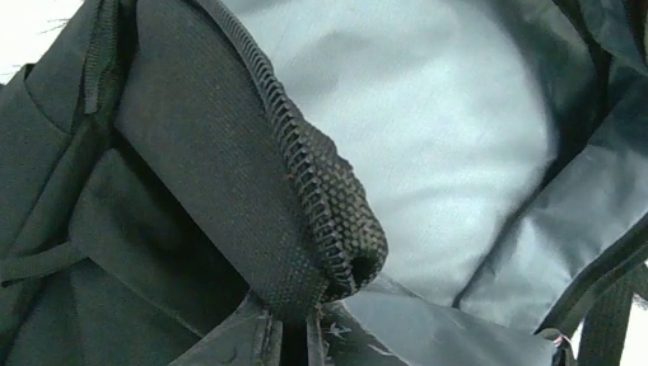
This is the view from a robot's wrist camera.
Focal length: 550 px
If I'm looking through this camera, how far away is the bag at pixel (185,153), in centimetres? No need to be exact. 14 centimetres
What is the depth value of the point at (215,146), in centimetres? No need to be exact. 13 centimetres
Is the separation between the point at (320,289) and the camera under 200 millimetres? Yes
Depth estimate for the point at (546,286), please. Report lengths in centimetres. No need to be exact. 30 centimetres
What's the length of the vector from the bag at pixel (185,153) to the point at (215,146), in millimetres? 14 millimetres
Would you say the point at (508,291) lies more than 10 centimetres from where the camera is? Yes
